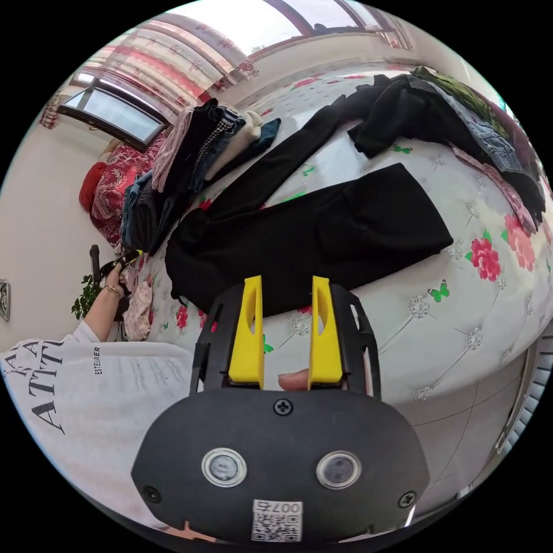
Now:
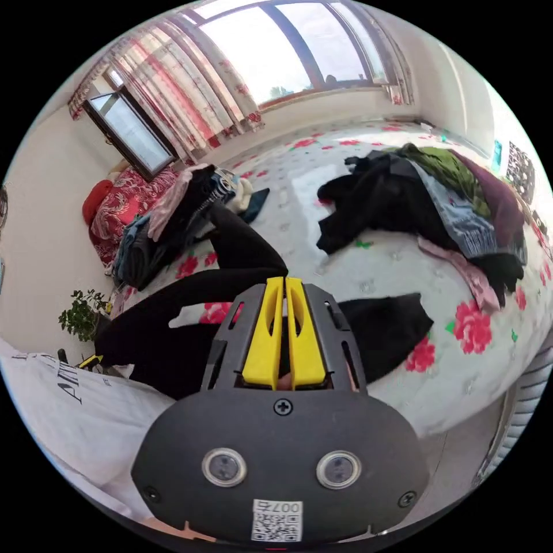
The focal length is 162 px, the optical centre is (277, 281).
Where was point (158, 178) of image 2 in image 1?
[152, 146]
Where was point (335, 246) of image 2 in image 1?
[374, 150]
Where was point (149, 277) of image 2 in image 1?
[160, 239]
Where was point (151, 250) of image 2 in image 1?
[158, 205]
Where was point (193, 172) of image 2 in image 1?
[194, 108]
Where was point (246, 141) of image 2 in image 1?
[240, 91]
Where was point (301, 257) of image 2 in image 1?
[337, 164]
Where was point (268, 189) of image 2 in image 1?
[279, 119]
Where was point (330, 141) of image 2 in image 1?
[334, 77]
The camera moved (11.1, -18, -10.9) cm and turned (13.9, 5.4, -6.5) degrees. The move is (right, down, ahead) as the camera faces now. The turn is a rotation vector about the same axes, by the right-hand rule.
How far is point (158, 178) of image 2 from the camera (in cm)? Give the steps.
Same point in image 1: (152, 146)
Lens distortion: too large to triangulate
Depth by eye ~ 184.0 cm
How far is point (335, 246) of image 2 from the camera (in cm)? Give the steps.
Same point in image 1: (374, 150)
Lens distortion: too large to triangulate
Depth by eye ~ 65.6 cm
